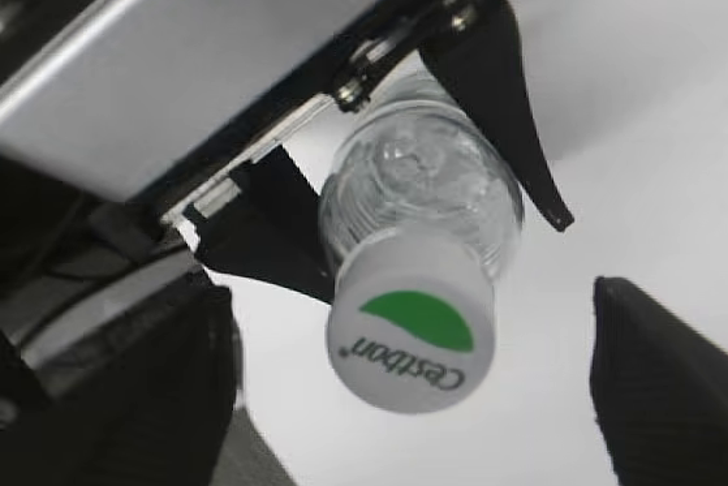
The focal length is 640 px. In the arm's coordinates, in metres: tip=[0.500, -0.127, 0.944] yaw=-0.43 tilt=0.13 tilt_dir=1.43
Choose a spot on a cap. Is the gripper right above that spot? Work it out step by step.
Cap: at (410, 338)
Going straight down, the gripper lands at: (413, 333)
Offset right in the picture ~ 0.000 m
Offset up in the picture ~ 0.005 m
Picture right, in the arm's axes = (cos(yaw), sin(yaw)) = (cos(-0.43), sin(-0.43)) = (0.909, -0.417)
Picture up, in the arm's axes = (-sin(yaw), cos(yaw)) = (0.417, 0.909)
Move = offset right * picture right + offset up * picture up = 0.000 * (0.909, -0.417) + 0.005 * (0.417, 0.909) = (0.002, 0.005) m
New position = tip + move = (0.500, -0.127) + (0.002, 0.005) = (0.502, -0.122) m
Length of the move = sqrt(0.002**2 + 0.005**2) = 0.005 m
Lined up (within 0.02 m)? 0.005 < 0.02, so yes
